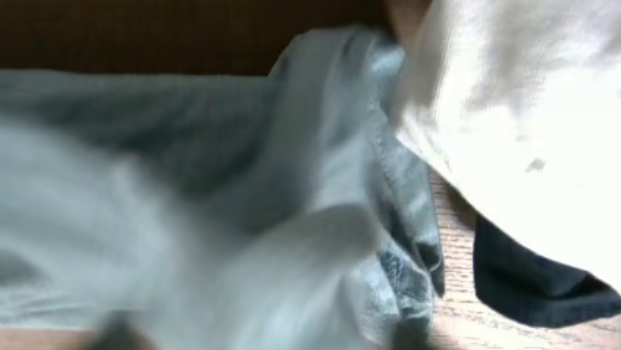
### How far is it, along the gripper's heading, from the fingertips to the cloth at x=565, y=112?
12 millimeters.

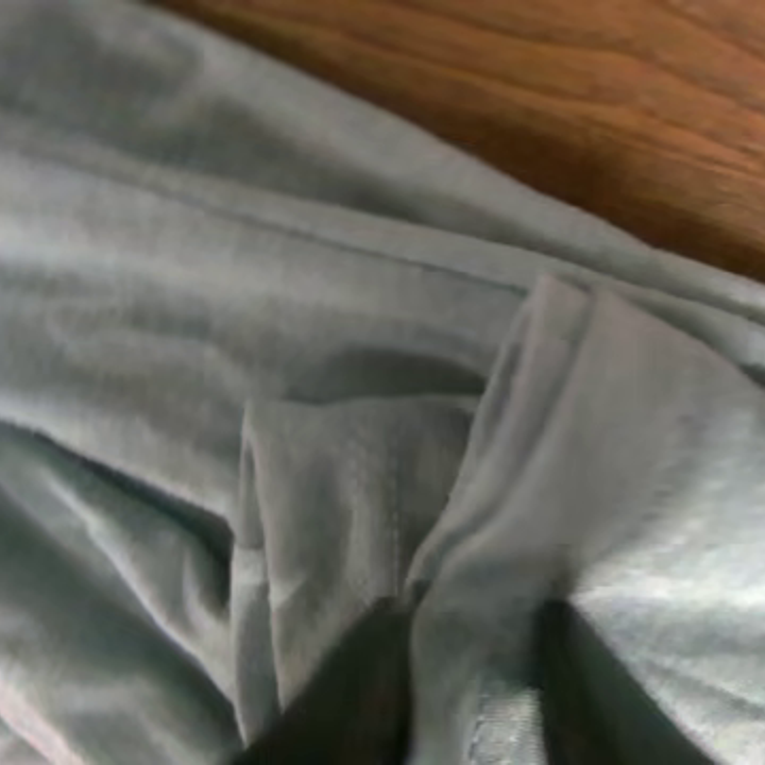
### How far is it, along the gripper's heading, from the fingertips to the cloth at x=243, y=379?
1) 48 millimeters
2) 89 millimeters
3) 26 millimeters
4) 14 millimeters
3

